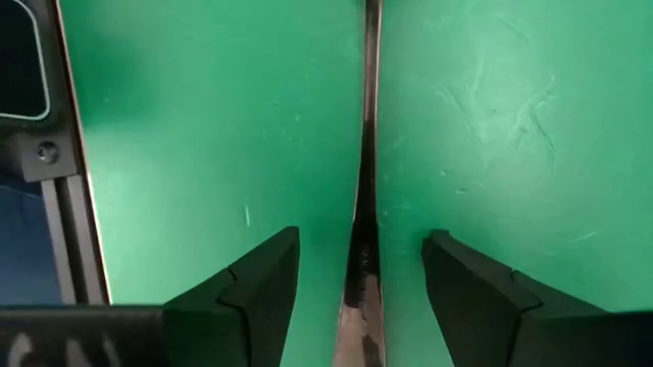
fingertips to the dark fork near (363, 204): 1.3 centimeters
